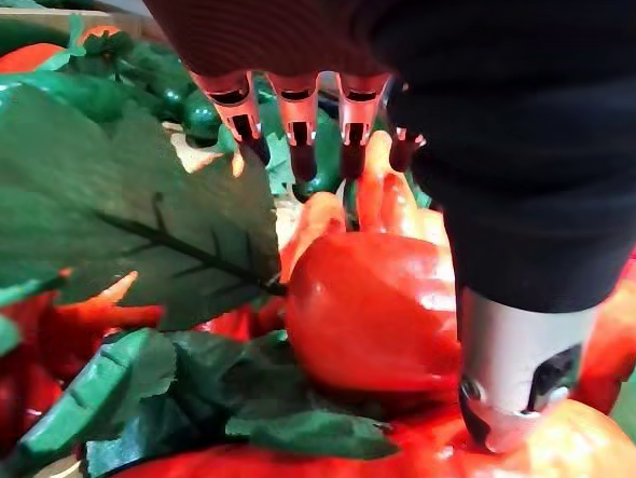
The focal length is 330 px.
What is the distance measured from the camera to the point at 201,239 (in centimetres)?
11.3

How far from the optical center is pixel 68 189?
0.319ft

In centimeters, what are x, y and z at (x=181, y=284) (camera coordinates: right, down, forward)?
(-4.6, 1.6, 11.4)

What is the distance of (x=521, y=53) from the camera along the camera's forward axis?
0.042 m

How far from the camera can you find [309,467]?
0.080 m

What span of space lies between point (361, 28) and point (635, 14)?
0.039 meters

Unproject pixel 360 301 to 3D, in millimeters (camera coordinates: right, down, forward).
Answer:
(13, 19, 99)

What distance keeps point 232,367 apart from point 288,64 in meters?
0.095

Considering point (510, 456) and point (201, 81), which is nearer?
point (510, 456)

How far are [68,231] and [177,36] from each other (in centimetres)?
6.2

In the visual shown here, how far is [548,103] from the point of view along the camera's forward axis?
4.2 cm

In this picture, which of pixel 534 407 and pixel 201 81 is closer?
pixel 534 407

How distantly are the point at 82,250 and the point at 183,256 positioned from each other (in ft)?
0.089

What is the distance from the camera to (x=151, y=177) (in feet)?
0.354

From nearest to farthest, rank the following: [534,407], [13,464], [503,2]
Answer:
1. [503,2]
2. [534,407]
3. [13,464]

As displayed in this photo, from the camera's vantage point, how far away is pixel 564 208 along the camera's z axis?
0.157 feet

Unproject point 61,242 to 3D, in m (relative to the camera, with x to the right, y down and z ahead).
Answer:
(-0.073, 0.001, 0.098)

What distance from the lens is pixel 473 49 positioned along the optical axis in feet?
0.149

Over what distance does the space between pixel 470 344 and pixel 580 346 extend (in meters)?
0.021

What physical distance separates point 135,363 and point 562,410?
0.132m

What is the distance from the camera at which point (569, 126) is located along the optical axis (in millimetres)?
42

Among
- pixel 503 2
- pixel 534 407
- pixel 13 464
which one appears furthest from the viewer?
pixel 13 464

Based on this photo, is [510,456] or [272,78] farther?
[272,78]
